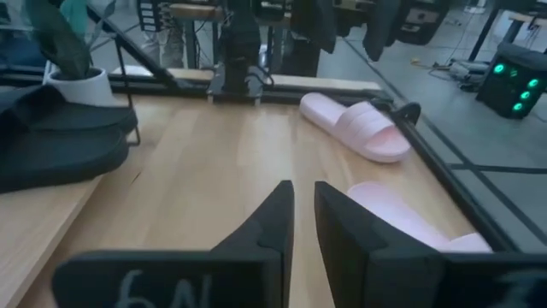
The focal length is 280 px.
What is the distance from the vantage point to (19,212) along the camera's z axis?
0.29m

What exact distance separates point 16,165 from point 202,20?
1802 millimetres

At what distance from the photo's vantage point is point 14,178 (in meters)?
0.30

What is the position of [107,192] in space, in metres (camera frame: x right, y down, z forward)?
(-0.231, 0.052, 0.387)

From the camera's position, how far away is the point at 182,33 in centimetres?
190.1

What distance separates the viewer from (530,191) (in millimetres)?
1917

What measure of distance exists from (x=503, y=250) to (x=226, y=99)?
545 mm

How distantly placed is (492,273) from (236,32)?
59.5 cm

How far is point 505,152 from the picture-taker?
7.649 ft

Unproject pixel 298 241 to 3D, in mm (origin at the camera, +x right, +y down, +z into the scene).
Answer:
(32, 107, 342)

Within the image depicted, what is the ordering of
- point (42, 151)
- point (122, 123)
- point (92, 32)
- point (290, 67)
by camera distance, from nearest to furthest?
point (42, 151) → point (122, 123) → point (92, 32) → point (290, 67)

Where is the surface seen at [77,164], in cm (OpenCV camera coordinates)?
(-22.0, 1.1, 31.1)

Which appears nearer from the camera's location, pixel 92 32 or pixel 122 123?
pixel 122 123

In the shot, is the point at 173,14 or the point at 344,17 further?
the point at 173,14

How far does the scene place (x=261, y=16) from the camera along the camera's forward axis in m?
0.28

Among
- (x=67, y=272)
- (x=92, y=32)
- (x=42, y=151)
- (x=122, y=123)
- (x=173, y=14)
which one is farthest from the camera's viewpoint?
(x=173, y=14)

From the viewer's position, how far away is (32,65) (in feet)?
2.10

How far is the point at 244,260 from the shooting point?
1.37 inches

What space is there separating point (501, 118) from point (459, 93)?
0.64 metres

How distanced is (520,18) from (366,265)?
4.40 meters

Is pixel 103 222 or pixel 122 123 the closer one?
pixel 103 222

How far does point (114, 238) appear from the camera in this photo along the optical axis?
32.7 centimetres

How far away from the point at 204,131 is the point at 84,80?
0.23 meters
